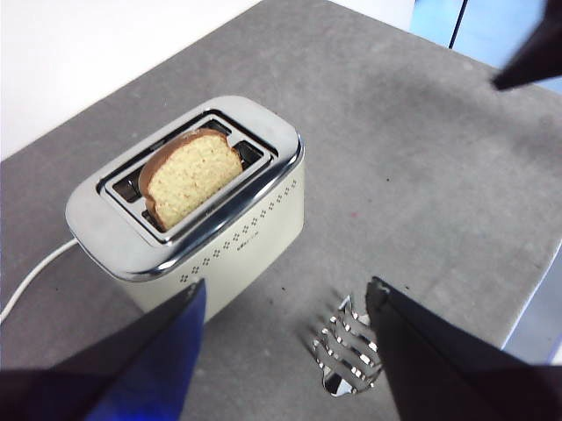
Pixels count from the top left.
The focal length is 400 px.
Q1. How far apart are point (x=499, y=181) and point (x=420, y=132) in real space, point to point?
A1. 15.3 cm

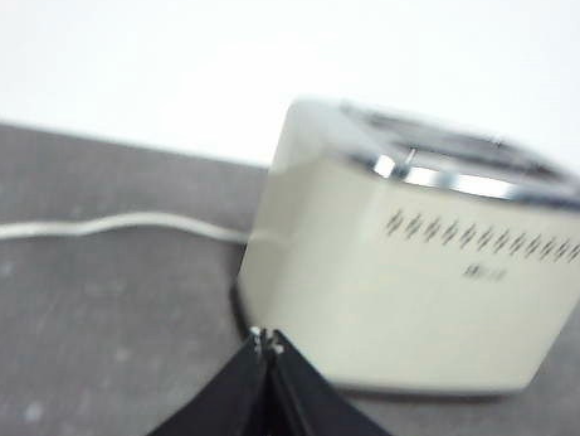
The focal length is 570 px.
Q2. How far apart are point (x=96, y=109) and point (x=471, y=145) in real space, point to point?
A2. 49.8 cm

